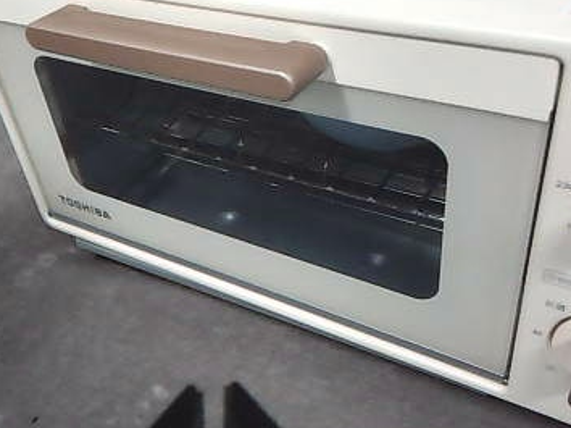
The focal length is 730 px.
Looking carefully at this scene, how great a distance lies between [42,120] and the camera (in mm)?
408

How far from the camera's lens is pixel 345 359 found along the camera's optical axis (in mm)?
402

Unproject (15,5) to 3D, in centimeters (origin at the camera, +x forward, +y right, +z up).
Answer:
(34.8, -13.2, 10.2)

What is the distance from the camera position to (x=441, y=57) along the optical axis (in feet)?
0.83

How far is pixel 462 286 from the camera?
318 mm

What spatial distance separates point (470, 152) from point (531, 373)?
4.36 inches

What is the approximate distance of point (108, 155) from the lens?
1.337ft

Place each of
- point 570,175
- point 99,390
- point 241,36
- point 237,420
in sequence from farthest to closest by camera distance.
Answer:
point 99,390 → point 241,36 → point 570,175 → point 237,420

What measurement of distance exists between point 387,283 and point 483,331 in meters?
0.05

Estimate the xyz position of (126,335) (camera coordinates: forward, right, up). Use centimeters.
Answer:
(42.5, -9.4, -7.2)

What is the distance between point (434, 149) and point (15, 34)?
0.22 meters

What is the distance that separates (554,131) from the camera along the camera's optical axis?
0.25 meters

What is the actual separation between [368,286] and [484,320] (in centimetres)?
5.4

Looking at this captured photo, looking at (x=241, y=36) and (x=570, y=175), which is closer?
(x=570, y=175)

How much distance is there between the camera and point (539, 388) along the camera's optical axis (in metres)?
0.33

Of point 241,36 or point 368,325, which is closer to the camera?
point 241,36

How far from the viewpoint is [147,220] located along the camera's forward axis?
0.41 m

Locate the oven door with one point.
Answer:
(262, 170)
